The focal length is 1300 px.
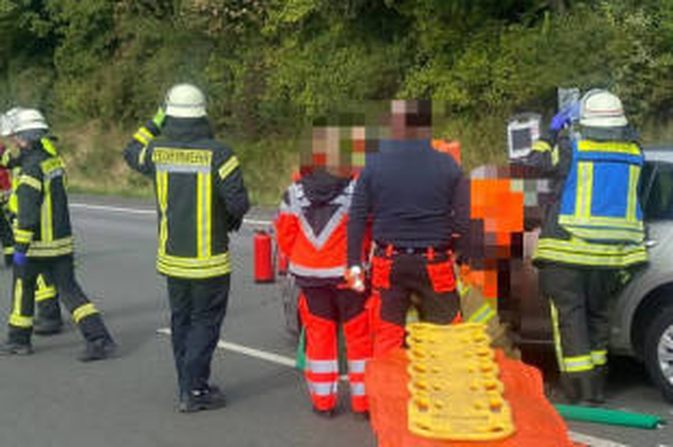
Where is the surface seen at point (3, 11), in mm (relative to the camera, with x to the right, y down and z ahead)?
(-10899, -6959, 42333)

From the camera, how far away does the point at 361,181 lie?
749 cm

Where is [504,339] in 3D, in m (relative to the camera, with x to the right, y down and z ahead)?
(1.10, 0.77, 8.72)

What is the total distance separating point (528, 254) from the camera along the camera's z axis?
28.5ft

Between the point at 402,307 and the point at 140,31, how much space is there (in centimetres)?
2965

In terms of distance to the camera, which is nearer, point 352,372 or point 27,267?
point 352,372

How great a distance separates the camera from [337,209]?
799 cm

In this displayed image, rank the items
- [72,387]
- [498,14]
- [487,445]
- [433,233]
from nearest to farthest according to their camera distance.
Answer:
[487,445] → [433,233] → [72,387] → [498,14]

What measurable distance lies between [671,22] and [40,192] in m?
13.9

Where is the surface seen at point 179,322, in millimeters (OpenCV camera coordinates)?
(-1007, 632, 8298)

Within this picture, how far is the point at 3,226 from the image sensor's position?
15.9m

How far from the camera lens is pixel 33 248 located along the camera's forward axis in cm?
1020

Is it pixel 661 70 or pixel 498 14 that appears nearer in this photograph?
pixel 661 70

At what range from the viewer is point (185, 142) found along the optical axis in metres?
8.21

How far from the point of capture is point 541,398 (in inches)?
225

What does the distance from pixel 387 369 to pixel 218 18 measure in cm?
2573

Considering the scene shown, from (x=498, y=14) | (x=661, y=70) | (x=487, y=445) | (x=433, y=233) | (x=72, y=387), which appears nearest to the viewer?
(x=487, y=445)

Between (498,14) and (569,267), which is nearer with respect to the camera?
(569,267)

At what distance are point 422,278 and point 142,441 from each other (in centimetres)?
187

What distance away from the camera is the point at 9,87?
143ft

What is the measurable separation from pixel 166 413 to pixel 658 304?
3177 mm

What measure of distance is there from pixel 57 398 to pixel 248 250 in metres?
8.10

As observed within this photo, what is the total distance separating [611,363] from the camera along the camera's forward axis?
30.7ft
